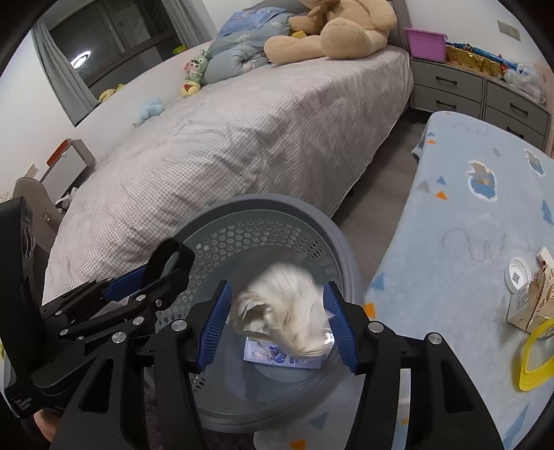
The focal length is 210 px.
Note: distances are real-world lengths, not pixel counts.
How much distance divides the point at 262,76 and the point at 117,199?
701mm

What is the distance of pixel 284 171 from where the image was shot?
0.45m

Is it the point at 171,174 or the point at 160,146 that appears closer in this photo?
the point at 171,174

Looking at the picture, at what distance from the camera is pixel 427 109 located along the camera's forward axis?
2.865ft

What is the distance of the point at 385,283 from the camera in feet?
0.57

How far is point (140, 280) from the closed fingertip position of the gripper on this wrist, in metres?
0.13

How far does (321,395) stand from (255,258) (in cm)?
24.6

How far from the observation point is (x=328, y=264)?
0.22 metres

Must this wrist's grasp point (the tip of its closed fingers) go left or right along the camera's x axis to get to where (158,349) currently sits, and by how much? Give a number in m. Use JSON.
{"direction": "left", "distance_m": 0.044}

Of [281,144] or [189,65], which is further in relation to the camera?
[189,65]

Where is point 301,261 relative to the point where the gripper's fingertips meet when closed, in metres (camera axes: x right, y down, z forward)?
(0.033, 0.006, 0.168)

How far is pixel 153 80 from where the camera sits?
1.17 meters

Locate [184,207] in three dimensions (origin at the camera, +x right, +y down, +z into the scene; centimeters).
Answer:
(-15.8, -4.1, 33.4)

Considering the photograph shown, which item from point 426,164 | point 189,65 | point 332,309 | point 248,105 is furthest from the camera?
point 189,65

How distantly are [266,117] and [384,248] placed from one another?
54.6 centimetres

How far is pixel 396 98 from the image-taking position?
70.9cm

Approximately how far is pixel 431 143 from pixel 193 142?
43.8 cm

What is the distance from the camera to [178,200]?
32.5 centimetres

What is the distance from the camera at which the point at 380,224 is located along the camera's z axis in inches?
27.77

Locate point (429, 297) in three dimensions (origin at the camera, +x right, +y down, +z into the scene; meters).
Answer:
(0.136, 0.059, 0.148)

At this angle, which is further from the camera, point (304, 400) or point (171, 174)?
point (171, 174)

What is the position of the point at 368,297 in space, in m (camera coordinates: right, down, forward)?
(0.081, 0.059, 0.172)

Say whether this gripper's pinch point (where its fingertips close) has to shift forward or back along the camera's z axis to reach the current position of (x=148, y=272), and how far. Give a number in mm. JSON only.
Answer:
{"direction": "forward", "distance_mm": 37}

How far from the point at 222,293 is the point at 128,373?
0.07 metres

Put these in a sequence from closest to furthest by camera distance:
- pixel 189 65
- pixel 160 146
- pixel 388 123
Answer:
pixel 160 146 < pixel 388 123 < pixel 189 65

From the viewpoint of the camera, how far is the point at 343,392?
128mm

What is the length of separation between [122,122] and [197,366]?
5.931 ft
